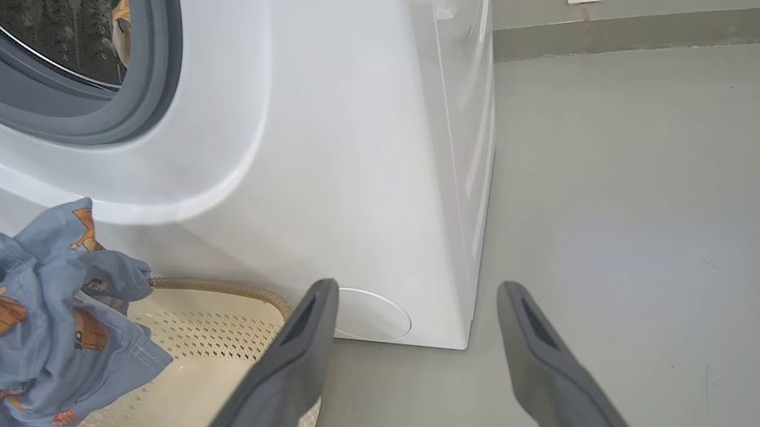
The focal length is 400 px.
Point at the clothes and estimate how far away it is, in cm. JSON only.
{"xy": [44, 324], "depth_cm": 25.9}
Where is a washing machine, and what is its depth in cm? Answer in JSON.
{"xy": [341, 137], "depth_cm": 25.1}
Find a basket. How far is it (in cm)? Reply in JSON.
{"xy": [208, 358], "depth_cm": 51.1}
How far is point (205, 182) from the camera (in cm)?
33.2
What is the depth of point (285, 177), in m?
0.288
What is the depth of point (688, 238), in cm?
48.5
